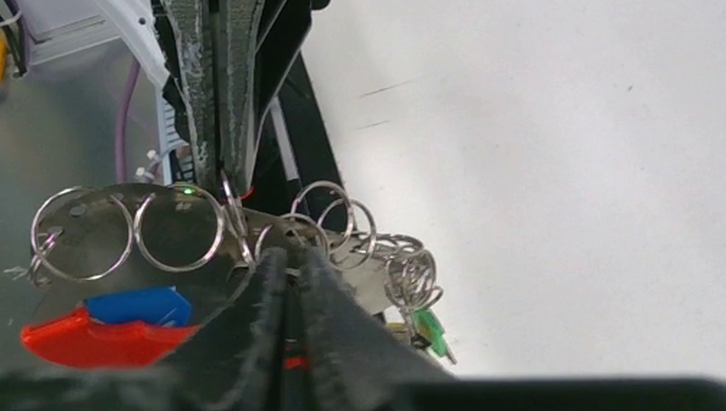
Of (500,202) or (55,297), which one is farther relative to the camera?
(500,202)

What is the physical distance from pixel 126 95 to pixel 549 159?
441 millimetres

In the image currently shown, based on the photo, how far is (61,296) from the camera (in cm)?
15.3

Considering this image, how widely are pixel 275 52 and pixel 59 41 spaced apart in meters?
0.66

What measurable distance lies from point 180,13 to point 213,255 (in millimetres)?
63

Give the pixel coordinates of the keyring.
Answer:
[180,228]

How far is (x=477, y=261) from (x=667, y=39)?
0.30 metres

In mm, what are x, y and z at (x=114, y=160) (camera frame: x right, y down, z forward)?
(-253, -45, 607)

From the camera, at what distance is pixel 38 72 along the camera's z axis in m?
0.70

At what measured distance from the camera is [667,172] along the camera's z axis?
52.4 centimetres

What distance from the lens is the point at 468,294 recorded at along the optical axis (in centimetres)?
48.5

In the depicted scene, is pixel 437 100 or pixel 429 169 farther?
pixel 437 100

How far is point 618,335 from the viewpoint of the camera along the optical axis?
0.46 meters

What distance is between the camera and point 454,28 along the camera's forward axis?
0.65 m

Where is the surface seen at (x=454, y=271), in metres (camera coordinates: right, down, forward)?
(0.070, 0.051, 0.498)

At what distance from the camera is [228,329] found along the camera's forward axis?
9.3 cm

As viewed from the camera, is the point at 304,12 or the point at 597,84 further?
the point at 597,84

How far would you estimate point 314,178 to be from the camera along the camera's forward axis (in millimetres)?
565
